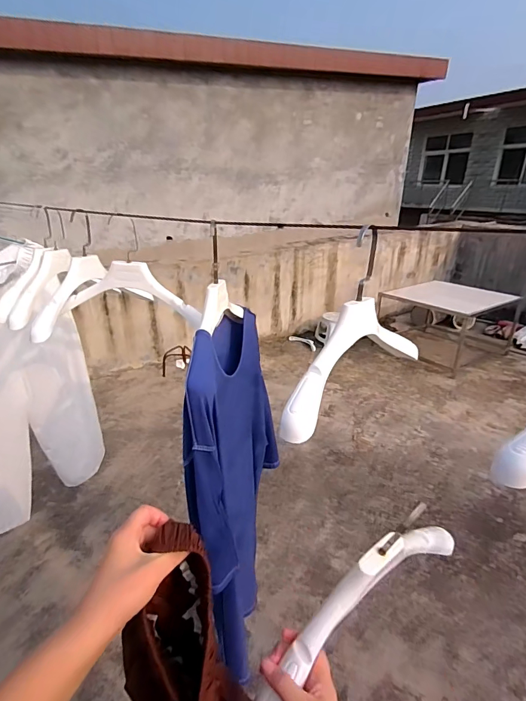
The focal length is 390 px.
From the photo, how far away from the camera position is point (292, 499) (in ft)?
6.800

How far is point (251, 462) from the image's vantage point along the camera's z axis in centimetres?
94.6

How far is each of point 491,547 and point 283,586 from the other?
3.219 feet

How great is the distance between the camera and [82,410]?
1464mm

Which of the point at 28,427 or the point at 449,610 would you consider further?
the point at 449,610

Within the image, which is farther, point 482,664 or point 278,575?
point 278,575

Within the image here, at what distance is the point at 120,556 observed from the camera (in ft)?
1.104

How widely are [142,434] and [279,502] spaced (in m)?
1.082

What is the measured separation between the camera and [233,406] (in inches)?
29.78

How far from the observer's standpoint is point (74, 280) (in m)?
0.796

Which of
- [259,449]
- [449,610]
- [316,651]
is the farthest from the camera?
[449,610]

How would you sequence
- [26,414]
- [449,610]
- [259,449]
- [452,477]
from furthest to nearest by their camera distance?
1. [452,477]
2. [449,610]
3. [26,414]
4. [259,449]

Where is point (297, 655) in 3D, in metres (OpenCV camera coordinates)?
(0.037, 0.337, 0.413)

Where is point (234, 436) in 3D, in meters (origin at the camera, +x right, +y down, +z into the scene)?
(-0.061, 0.179, 0.780)

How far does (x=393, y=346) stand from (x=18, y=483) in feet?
4.381

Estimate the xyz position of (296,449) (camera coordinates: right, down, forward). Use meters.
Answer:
(0.193, 0.636, 2.421)

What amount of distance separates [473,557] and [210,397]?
1.804 m

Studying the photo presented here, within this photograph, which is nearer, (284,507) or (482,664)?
(482,664)

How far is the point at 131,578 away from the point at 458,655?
1571mm

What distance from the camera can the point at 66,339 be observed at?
4.359ft

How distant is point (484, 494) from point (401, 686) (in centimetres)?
117.4

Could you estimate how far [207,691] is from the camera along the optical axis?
0.369 meters

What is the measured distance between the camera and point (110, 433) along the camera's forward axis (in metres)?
2.694
